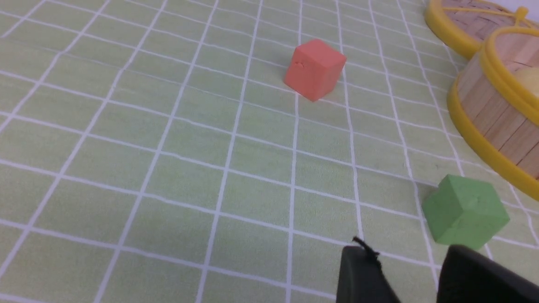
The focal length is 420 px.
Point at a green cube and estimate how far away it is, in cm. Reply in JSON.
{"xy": [465, 214], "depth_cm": 26.6}
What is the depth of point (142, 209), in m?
0.25
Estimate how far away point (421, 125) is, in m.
0.39
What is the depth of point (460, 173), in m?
0.35
